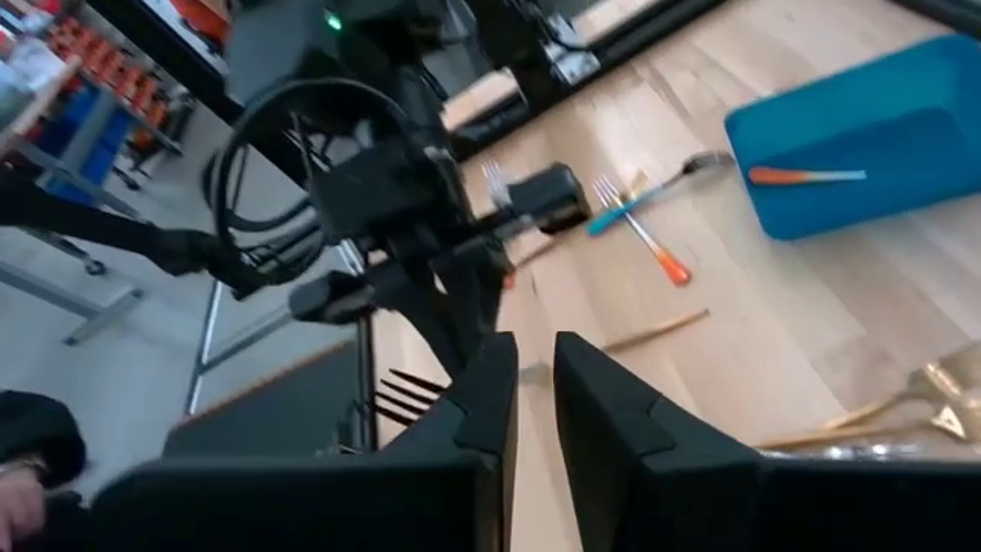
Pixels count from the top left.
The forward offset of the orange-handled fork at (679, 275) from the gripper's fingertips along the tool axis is 36.5 centimetres.
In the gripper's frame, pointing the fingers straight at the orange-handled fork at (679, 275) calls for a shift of 17.7 centimetres to the right and 11.7 centimetres down.
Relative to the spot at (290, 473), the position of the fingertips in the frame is higher.
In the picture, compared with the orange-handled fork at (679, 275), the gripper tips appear lower.
